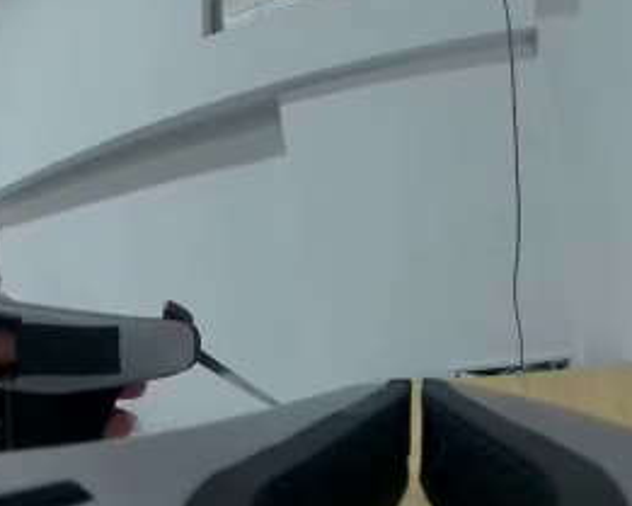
Is it pixel (628, 122) or pixel (204, 98) that's closer to the camera?
Options: pixel (204, 98) | pixel (628, 122)
pixel (628, 122)
How far is pixel (146, 170) from me, looking through this camera?
Options: 205.6 cm | 127.5 cm
127.5 cm
How far do you reckon pixel (207, 83) is from pixel (577, 478)?
Options: 108.5 cm | 196.8 cm
108.5 cm
Guess how far pixel (577, 478) is from the lens.
Options: 10.5 cm | 22.3 cm | 5.0 cm | 2.4 cm
5.0 cm
Depth reading at pixel (538, 253)?
Options: 72.6 cm | 157.3 cm
72.6 cm
